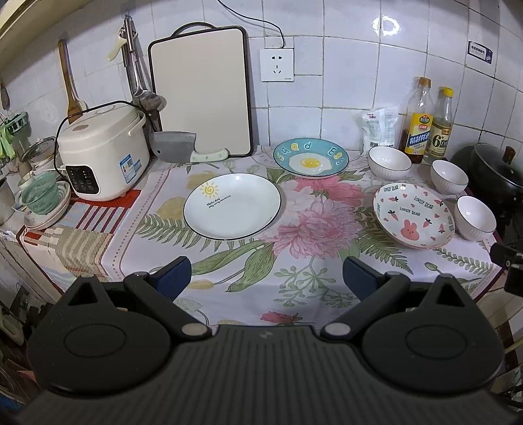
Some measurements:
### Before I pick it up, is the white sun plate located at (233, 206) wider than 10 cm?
yes

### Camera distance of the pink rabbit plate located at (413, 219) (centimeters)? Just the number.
49.4

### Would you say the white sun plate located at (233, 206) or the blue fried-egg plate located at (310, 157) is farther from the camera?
blue fried-egg plate

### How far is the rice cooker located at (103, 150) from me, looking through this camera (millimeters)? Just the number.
488

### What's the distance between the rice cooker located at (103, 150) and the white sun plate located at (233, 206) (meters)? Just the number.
0.351

